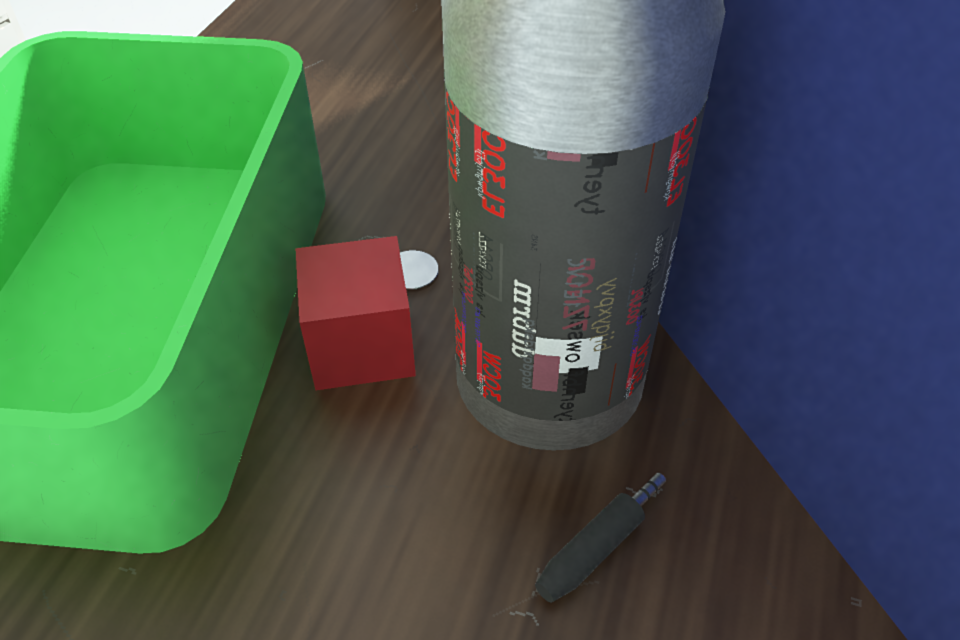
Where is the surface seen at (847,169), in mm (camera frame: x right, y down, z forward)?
(80, -33, 189)

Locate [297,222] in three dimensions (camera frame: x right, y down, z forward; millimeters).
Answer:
(-63, -34, 300)

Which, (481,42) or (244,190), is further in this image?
(244,190)

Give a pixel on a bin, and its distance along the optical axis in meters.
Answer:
(124, 265), 0.309 meters

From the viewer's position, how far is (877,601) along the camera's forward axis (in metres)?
0.23

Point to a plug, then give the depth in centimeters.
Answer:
[595,542], 22.8 centimeters

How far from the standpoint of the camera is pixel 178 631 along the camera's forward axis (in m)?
0.22

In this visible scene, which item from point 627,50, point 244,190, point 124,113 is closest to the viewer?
point 627,50

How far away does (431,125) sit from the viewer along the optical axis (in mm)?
370

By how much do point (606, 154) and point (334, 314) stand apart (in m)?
0.11

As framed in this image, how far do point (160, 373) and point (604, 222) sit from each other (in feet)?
0.36

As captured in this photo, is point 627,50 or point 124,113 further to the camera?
point 124,113

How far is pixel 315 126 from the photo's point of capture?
370mm

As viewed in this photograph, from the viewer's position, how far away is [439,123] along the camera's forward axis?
1.219 ft

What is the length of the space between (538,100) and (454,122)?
0.095 ft

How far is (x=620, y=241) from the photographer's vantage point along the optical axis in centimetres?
19.9

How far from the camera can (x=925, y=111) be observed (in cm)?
16.5

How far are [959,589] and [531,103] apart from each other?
145mm

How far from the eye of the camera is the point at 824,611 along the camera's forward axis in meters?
0.23
